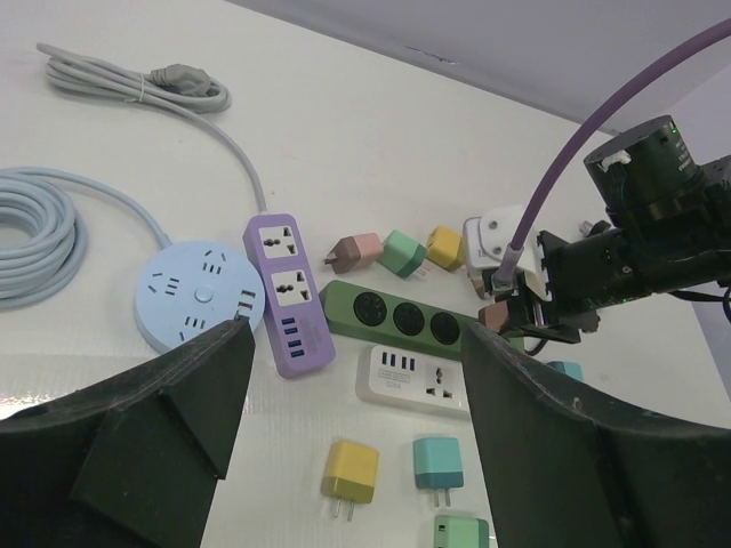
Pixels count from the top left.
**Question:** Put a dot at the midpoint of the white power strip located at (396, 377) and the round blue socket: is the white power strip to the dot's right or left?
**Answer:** Right

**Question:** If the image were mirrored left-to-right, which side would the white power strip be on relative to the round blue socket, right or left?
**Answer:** Left

